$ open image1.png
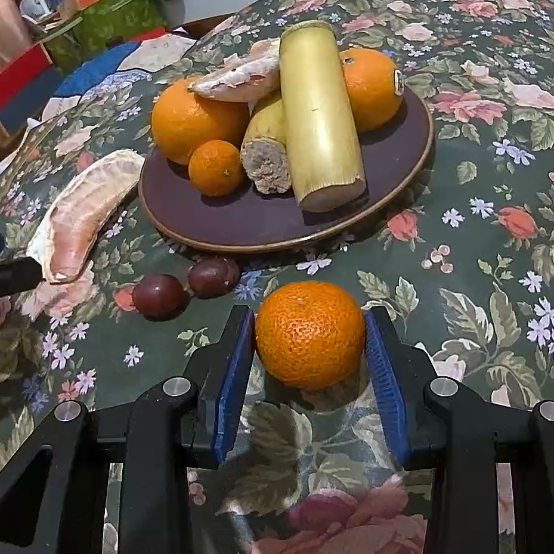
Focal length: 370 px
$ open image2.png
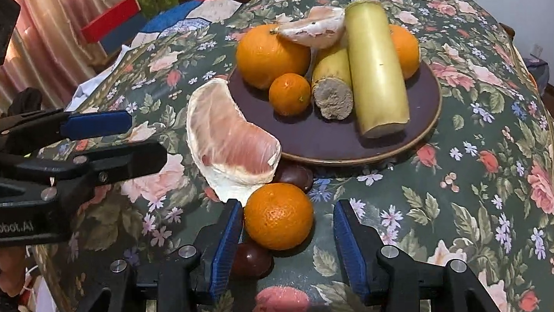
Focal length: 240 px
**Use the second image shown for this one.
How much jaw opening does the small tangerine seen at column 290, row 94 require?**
32mm

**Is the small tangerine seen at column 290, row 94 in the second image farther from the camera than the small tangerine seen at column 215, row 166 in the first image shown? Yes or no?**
no

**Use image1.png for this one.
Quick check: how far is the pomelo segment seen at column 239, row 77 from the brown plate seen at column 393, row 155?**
100mm

